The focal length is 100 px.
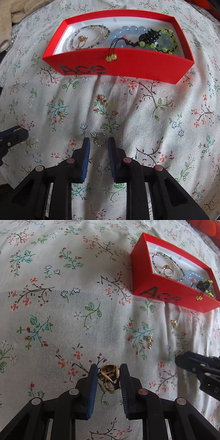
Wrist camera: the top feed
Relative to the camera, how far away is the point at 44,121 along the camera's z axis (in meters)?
0.145

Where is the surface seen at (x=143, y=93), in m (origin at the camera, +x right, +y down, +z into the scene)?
(0.042, -0.021, 0.126)

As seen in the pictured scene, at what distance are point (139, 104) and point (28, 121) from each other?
18.9 cm

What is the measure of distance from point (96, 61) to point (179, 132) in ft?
0.445

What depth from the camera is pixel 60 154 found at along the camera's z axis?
12.8 centimetres

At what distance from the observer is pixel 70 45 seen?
127 millimetres

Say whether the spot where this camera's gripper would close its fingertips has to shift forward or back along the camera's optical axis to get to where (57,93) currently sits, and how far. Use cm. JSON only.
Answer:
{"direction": "forward", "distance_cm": 2.4}

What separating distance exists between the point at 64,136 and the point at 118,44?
0.459 ft

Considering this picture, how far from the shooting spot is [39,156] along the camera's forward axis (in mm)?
127

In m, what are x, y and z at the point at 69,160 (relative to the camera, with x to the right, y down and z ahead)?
(-0.032, 0.041, 0.073)

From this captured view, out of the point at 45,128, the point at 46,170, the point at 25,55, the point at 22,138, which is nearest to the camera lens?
the point at 46,170

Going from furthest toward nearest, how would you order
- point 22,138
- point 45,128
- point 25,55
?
point 25,55 > point 45,128 > point 22,138

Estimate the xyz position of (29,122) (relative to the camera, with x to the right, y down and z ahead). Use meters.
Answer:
(-0.147, 0.022, 0.148)

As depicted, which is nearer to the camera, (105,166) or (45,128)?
(105,166)

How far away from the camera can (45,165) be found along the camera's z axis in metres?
0.122

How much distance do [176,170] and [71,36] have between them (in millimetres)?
251

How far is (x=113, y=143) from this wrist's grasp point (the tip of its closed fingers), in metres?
0.030

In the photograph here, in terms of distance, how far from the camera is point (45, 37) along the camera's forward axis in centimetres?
18.9

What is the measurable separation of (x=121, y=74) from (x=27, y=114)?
0.592 ft

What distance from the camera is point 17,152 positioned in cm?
13.2

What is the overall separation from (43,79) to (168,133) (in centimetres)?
21.5

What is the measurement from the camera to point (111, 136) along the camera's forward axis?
12.5cm

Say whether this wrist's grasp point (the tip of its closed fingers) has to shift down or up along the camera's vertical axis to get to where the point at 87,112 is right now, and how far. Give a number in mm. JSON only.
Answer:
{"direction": "up", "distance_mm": 39}

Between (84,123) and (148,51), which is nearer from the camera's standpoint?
(148,51)

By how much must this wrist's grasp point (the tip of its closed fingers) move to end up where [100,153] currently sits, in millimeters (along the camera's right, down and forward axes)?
(0, 14, -4)

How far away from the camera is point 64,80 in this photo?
6.13 inches

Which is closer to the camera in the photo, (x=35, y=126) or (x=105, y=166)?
(x=105, y=166)
